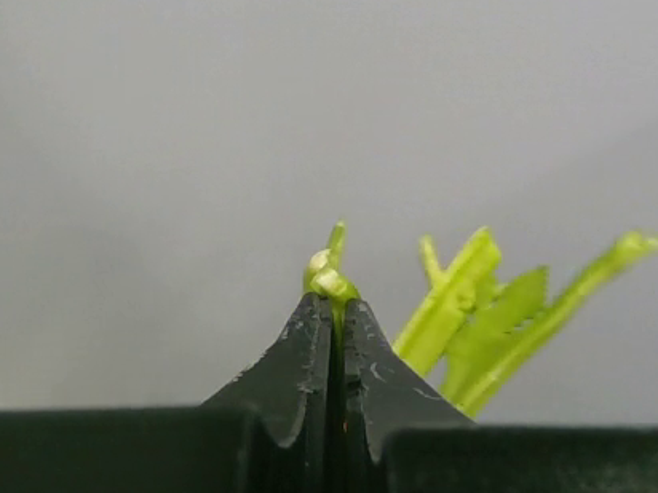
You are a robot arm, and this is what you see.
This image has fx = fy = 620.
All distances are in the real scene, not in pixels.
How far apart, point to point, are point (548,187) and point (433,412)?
16.6 inches
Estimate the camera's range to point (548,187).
18.5 inches
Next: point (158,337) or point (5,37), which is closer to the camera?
Point (5,37)
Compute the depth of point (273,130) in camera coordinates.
17.2 inches
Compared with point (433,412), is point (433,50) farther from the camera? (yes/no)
Yes
